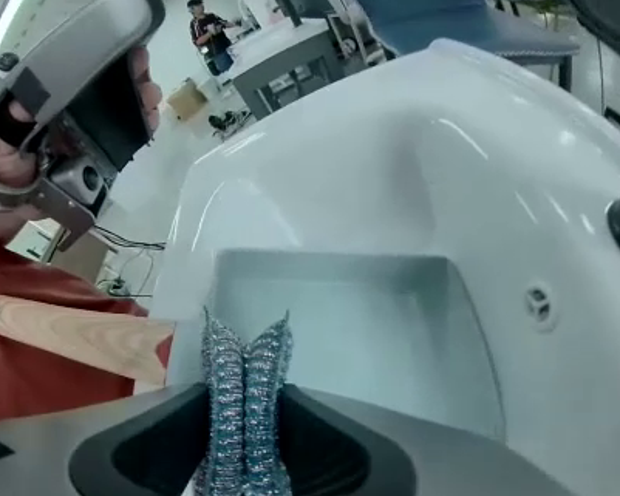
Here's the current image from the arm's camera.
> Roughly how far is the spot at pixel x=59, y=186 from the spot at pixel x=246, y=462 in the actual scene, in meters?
about 0.202 m
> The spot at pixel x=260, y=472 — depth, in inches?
about 2.4 in
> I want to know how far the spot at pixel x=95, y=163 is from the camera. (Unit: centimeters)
about 12.6 cm
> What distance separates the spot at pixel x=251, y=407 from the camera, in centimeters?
about 6.9 cm
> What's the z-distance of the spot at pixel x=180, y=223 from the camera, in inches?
about 9.6 in
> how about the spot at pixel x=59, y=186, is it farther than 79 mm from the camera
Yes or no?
yes
